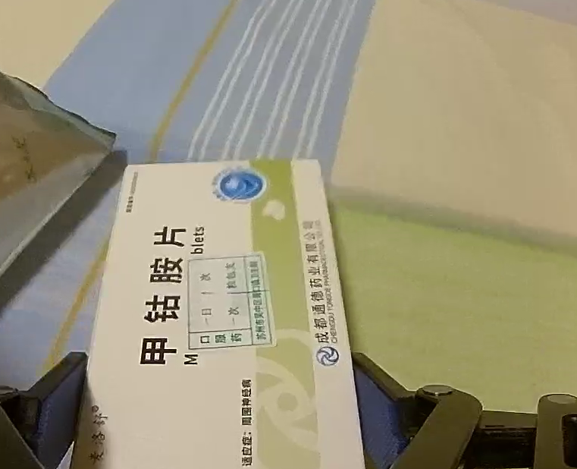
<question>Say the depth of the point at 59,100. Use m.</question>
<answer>0.248</answer>
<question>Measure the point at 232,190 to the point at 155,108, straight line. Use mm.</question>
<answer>110</answer>
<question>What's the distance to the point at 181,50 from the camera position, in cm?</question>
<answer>27.0</answer>
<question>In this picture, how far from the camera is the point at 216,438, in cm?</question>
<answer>11.4</answer>
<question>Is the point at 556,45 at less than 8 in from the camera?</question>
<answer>nope</answer>
